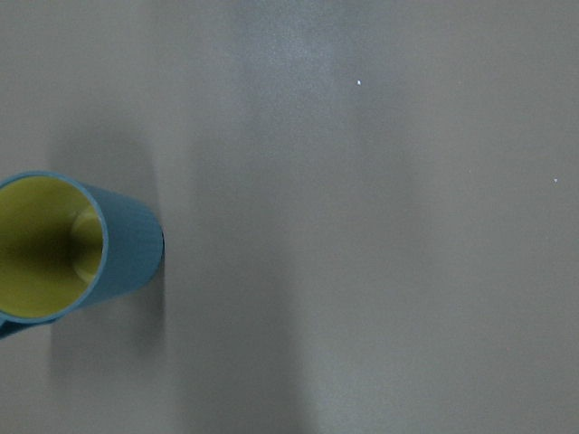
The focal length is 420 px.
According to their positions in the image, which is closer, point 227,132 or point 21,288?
point 21,288

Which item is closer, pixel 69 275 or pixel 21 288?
pixel 21 288

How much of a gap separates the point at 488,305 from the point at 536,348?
46 millimetres

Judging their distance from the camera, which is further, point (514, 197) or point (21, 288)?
point (514, 197)

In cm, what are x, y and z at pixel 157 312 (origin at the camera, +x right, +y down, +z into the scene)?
(-10.2, 7.4, 32.1)

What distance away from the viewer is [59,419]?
0.320 m

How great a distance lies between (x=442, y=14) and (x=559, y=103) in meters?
0.111

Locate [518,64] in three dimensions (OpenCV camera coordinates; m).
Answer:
(0.172, -0.114, 0.315)

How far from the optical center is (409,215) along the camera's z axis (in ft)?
1.029

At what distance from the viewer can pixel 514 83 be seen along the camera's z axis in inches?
12.39

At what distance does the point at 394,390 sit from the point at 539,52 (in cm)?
27.5

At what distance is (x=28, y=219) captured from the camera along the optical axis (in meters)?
0.279

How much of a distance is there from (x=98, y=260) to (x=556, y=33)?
0.391 m

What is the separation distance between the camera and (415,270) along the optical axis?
31.1 centimetres

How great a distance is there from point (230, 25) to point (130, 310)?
0.236 meters

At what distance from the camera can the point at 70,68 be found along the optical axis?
1.101 ft

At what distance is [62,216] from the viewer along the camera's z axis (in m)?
0.307

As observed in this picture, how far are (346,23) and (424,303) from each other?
222 millimetres

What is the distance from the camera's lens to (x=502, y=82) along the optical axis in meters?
0.315

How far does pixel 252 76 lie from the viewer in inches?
12.86

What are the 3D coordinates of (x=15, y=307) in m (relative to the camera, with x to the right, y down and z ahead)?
(-0.162, 0.055, 0.246)
